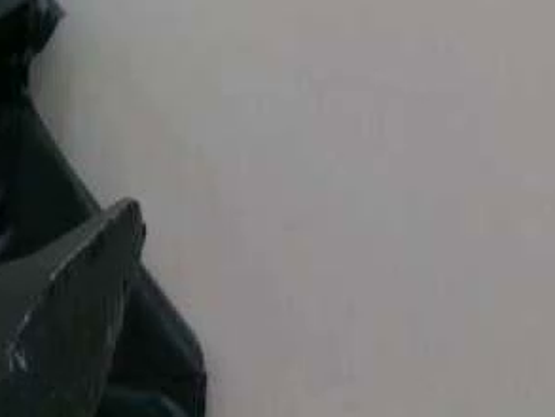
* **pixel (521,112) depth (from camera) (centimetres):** 35.6
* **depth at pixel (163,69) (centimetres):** 37.9
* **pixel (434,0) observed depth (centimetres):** 36.0
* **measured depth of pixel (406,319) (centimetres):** 36.7
